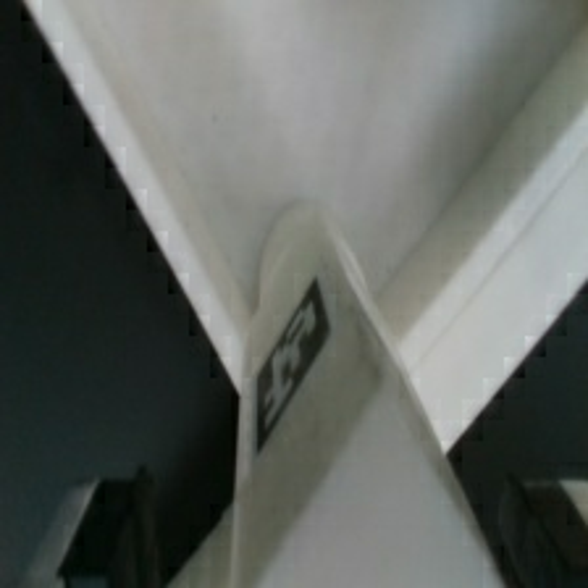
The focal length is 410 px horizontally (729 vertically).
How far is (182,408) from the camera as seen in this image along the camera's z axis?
152mm

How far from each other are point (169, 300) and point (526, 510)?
0.112 meters

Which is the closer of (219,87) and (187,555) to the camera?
(219,87)

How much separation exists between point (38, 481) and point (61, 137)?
0.073m

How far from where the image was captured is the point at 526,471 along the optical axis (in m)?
0.171

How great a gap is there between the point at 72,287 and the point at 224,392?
0.055 m

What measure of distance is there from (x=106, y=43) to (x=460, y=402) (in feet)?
0.399

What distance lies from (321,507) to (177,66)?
101mm

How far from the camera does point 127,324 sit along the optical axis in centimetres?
14.5

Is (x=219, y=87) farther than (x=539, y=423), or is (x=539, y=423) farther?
(x=539, y=423)

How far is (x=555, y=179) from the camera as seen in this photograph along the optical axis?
121 mm

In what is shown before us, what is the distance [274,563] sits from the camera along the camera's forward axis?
57 millimetres

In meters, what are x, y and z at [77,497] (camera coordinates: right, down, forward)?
(-0.041, 0.022, 0.077)

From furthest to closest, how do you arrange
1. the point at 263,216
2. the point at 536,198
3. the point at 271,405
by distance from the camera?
the point at 263,216, the point at 536,198, the point at 271,405

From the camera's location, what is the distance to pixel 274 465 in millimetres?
69

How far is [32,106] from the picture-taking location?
13.0cm

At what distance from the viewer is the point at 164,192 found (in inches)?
4.38

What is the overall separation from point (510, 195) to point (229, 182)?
87 mm

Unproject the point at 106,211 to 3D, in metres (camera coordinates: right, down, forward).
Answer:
(-0.063, -0.015, 0.137)

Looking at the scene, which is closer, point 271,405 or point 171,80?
point 271,405

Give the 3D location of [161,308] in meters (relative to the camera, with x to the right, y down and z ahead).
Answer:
(-0.048, 0.004, 0.145)

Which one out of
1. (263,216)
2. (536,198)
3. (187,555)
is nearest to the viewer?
(536,198)

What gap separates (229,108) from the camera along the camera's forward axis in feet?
0.440
